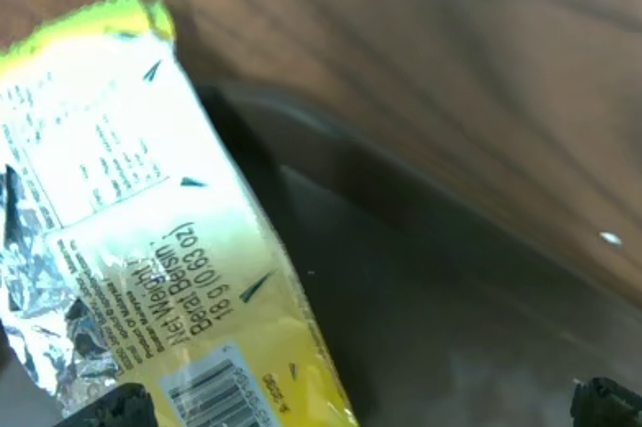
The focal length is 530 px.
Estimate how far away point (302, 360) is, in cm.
12.2
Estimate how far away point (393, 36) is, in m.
0.17
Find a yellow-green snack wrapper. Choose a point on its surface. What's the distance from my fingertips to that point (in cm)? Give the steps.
Where the fingertips would meet: at (355, 411), depth ≈ 9.5 cm
Yellow-green snack wrapper: at (148, 249), depth ≈ 11.0 cm
Ahead = object depth − fingertip depth = 11.0 − 9.5 = 1.5 cm
Right of the fingertips ≈ -4.3 cm
Down from the fingertips ≈ -2.8 cm
Straight-line distance = √(ahead² + right² + down²) = √(1.5² + (-4.3)² + (-2.8)²) = 5.3 cm
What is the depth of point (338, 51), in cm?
16.4
